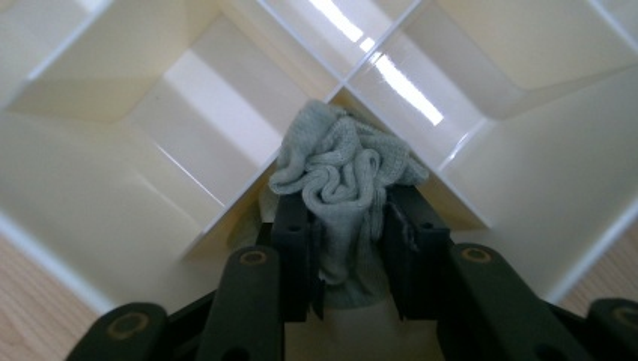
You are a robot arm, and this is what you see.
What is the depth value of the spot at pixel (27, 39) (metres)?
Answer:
Approx. 0.123 metres
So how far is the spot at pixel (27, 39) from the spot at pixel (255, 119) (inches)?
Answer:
Approx. 3.5 inches
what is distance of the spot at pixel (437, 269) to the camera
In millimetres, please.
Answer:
Approx. 70 millimetres
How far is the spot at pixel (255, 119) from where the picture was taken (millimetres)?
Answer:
Approx. 131 millimetres
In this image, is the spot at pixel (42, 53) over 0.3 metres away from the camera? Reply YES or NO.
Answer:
NO
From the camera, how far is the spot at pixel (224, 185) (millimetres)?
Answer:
Approx. 132 millimetres
